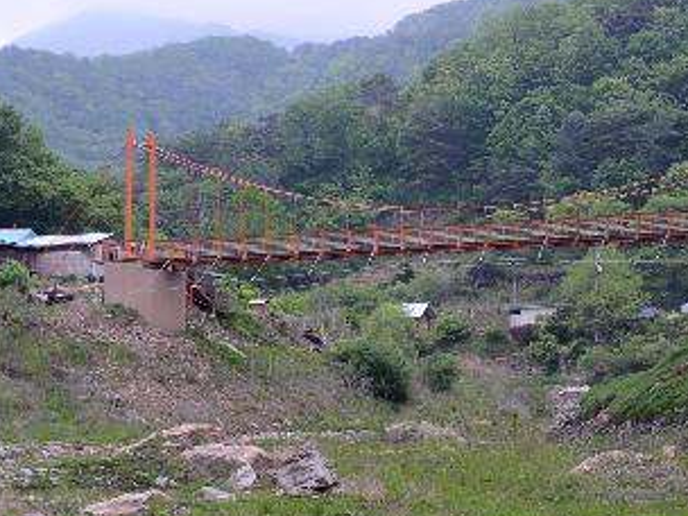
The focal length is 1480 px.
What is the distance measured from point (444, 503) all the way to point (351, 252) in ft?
106

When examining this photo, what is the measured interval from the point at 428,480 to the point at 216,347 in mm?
31799

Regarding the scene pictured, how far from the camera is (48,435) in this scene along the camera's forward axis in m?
43.5

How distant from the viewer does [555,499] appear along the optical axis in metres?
22.1

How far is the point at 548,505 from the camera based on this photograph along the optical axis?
2082 centimetres

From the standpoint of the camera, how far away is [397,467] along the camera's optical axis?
1093 inches

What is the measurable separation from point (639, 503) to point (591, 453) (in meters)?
11.2

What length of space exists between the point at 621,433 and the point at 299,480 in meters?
16.1

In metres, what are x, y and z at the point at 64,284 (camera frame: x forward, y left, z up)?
(67.79, 12.60, -1.20)

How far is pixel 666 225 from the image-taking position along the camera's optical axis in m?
49.7

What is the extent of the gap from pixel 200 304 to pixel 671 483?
123ft

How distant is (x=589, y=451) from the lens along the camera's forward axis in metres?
33.6

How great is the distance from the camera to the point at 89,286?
210 ft

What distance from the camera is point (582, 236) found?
169ft

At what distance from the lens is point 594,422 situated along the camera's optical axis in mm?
42957

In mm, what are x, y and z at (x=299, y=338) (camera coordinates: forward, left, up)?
(65762, 1918, -3581)

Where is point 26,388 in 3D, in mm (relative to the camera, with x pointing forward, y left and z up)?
(47156, 9974, -4113)
